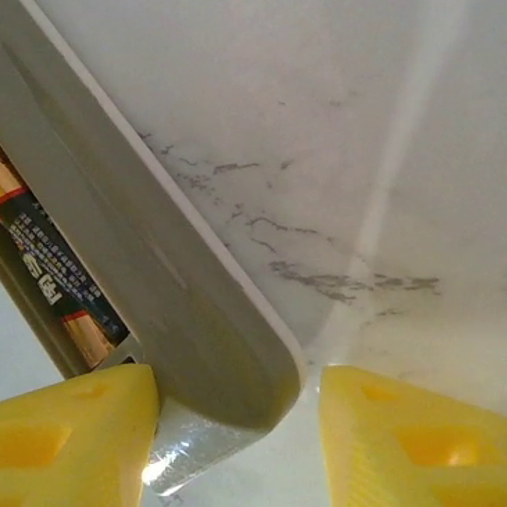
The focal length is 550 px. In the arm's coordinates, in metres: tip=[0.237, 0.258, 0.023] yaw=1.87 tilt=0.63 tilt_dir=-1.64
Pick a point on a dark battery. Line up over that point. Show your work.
Dark battery: at (39, 260)
Where the gripper would land: (235, 390)
Error right in the image ≈ -0.037 m
Error up in the image ≈ 0.018 m
Image right, in the arm's axes = (cos(yaw), sin(yaw)) = (cos(1.87), sin(1.87)) = (-0.295, 0.956)
Image up, in the arm's axes = (-sin(yaw), cos(yaw)) = (-0.956, -0.295)
Move = error right × image right + error up × image up = -0.037 × (-0.295, 0.956) + 0.018 × (-0.956, -0.295) = (-0.006, -0.041) m
Goal = tip + move = (0.237, 0.258) + (-0.006, -0.041) = (0.231, 0.217) m
Length of the move = √((-0.006)² + (-0.041)²) = 0.041 m
Lined up already (within 0.02 m)? 0.041 ≥ 0.02, so no
